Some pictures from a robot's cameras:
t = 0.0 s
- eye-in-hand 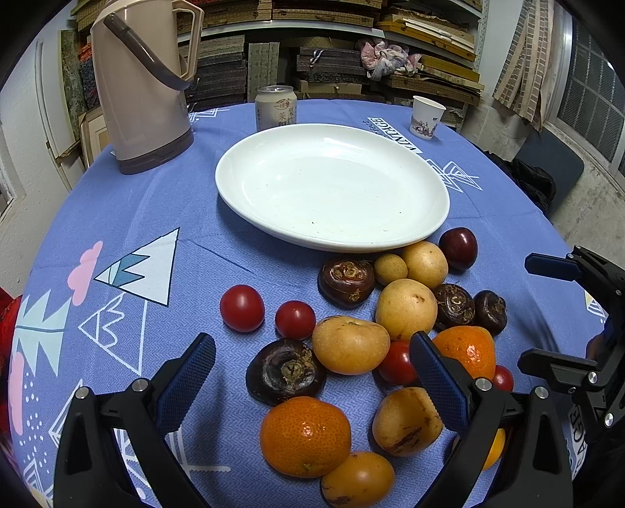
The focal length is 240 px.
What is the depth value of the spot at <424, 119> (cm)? 38.5cm
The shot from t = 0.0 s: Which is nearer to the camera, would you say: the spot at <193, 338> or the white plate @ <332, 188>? the spot at <193, 338>
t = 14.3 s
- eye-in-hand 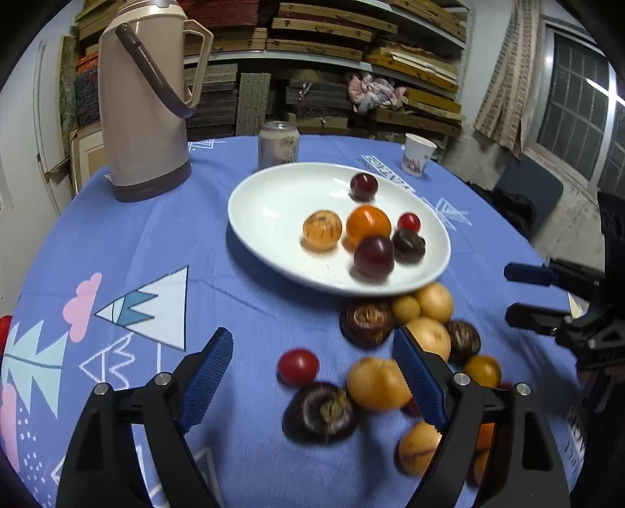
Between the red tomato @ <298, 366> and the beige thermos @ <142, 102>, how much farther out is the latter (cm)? 6.5cm
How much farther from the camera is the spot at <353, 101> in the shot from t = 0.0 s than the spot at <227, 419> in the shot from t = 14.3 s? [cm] 41.3cm
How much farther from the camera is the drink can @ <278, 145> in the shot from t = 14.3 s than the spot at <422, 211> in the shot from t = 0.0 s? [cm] 8.1cm
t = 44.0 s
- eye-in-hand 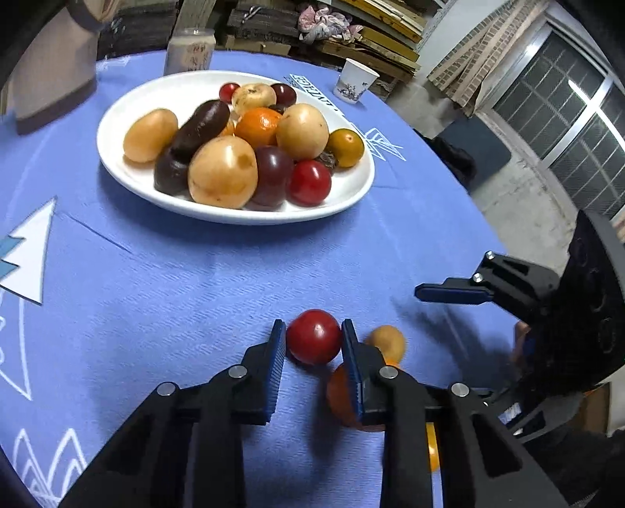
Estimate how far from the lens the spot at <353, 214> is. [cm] 21.1cm
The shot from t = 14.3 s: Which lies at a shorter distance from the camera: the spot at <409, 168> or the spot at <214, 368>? the spot at <214, 368>
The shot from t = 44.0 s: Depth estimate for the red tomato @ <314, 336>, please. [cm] 11.4cm
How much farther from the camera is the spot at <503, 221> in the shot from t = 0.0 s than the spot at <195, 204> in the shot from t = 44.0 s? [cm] 15.9cm
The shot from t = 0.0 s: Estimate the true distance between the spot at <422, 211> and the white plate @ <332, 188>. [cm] 10.3cm
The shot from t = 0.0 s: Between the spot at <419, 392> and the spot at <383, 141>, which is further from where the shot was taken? the spot at <383, 141>
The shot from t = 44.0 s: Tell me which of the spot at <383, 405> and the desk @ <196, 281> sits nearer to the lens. the spot at <383, 405>
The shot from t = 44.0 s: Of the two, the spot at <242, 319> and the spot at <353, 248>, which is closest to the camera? the spot at <242, 319>
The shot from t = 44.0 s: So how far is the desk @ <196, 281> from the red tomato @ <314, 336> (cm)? 7.4cm
